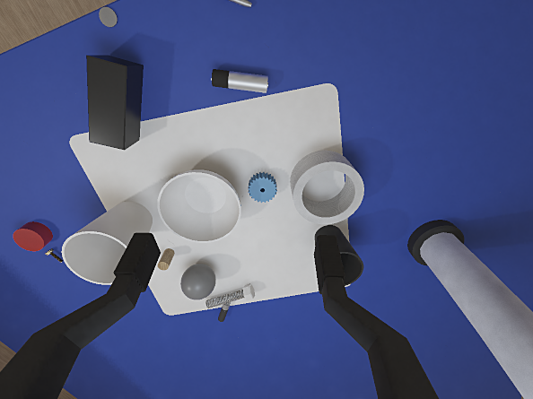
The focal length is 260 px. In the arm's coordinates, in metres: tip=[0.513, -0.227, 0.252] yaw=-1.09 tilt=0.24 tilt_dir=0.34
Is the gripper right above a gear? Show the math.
Gear: at (262, 186)
Going straight down, the gripper lands at: (253, 120)
Offset right in the picture: about 0.012 m
Offset up in the picture: about -0.094 m
Picture right, in the arm's axes = (cos(yaw), sin(yaw)) = (cos(-1.09), sin(-1.09)) = (0.462, -0.887)
Picture up, in the arm's axes = (-sin(yaw), cos(yaw)) = (0.887, 0.462)
Move = offset right * picture right + offset up * picture up = 0.012 * (0.462, -0.887) + (-0.094) * (0.887, 0.462) = (-0.078, -0.054) m
Goal = tip + move = (0.513, -0.227) + (-0.078, -0.054) = (0.435, -0.281) m
Length of the move = sqrt((-0.078)^2 + (-0.054)^2) = 0.095 m
Lined up (within 0.02 m)? 0.095 >= 0.02, so no
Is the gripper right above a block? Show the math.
Block: at (114, 100)
Going straight down, the gripper lands at: (253, 120)
Offset right in the picture: about -0.162 m
Offset up in the picture: about 0.033 m
Picture right, in the arm's axes = (cos(yaw), sin(yaw)) = (cos(-1.09), sin(-1.09)) = (0.462, -0.887)
Picture up, in the arm's axes = (-sin(yaw), cos(yaw)) = (0.887, 0.462)
Move = offset right * picture right + offset up * picture up = -0.162 * (0.462, -0.887) + 0.033 * (0.887, 0.462) = (-0.046, 0.159) m
Goal = tip + move = (0.513, -0.227) + (-0.046, 0.159) = (0.467, -0.068) m
Length of the move = sqrt((-0.046)^2 + 0.159^2) = 0.166 m
Lined up (within 0.02 m)? 0.166 >= 0.02, so no
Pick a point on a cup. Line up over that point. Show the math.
Cup: at (101, 249)
Going straight down, the gripper lands at: (253, 120)
Offset right in the picture: about -0.231 m
Offset up in the picture: about -0.185 m
Picture right, in the arm's axes = (cos(yaw), sin(yaw)) = (cos(-1.09), sin(-1.09)) = (0.462, -0.887)
Picture up, in the arm's axes = (-sin(yaw), cos(yaw)) = (0.887, 0.462)
Move = offset right * picture right + offset up * picture up = -0.231 * (0.462, -0.887) + (-0.185) * (0.887, 0.462) = (-0.271, 0.119) m
Goal = tip + move = (0.513, -0.227) + (-0.271, 0.119) = (0.242, -0.108) m
Length of the move = sqrt((-0.271)^2 + 0.119^2) = 0.296 m
Lined up before moving (within 0.02 m)? 0.296 >= 0.02, so no
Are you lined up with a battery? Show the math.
Battery: at (240, 81)
Going straight down, the gripper lands at: (253, 120)
Offset right in the picture: about -0.017 m
Offset up in the picture: about 0.054 m
Picture right, in the arm's axes = (cos(yaw), sin(yaw)) = (cos(-1.09), sin(-1.09)) = (0.462, -0.887)
Picture up, in the arm's axes = (-sin(yaw), cos(yaw)) = (0.887, 0.462)
Move = offset right * picture right + offset up * picture up = -0.017 * (0.462, -0.887) + 0.054 * (0.887, 0.462) = (0.040, 0.040) m
Goal = tip + move = (0.513, -0.227) + (0.040, 0.040) = (0.553, -0.187) m
Length of the move = sqrt(0.040^2 + 0.040^2) = 0.057 m
Lined up (within 0.02 m)? 0.057 >= 0.02, so no
